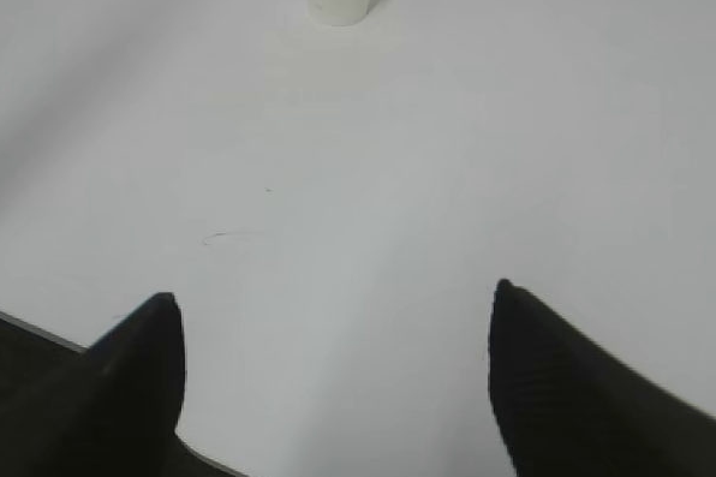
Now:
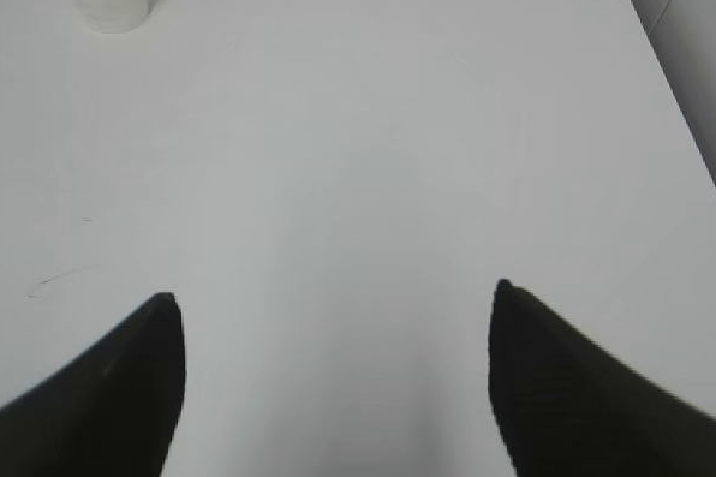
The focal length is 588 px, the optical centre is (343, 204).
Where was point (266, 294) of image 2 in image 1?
[409, 309]
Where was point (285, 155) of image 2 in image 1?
[461, 179]
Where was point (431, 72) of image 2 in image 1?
[639, 133]
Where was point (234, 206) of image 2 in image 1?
[400, 214]
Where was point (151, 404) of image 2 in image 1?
on the gripper
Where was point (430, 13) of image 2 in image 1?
[652, 71]
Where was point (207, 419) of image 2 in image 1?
[325, 410]
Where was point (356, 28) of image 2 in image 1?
[566, 69]
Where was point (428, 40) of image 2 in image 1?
[643, 98]
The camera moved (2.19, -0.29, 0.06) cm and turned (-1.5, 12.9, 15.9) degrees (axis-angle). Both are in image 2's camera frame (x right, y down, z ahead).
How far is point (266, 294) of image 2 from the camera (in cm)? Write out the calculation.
Match in image 1: (409, 309)
Lens distortion: small
With the camera's turn undone = (409, 309) rotated by (1.5, -12.9, -15.9) degrees = (302, 289)
Parallax in x = 302 - 266 = 36 px
Pixels from centre = 302 - 343 = -41 px
Depth = (focal length × move right - pixels from centre × move ahead) / parallax = (588 × 2.19 - (-41) × 0.06) / 36 = (1287.72 - (-2.46)) / 36 = 1290.18 / 36 = 35.8 cm
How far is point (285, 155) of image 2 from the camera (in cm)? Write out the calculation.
Match in image 1: (461, 179)
Lens distortion: small
With the camera's turn undone = (461, 179) rotated by (1.5, -12.9, -15.9) degrees = (316, 151)
Parallax in x = 316 - 285 = 31 px
Pixels from centre = 316 - 343 = -27 px
Depth = (focal length × move right - pixels from centre × move ahead) / parallax = (588 × 2.19 - (-27) × 0.06) / 31 = (1287.72 - (-1.62)) / 31 = 1289.34 / 31 = 41.6 cm
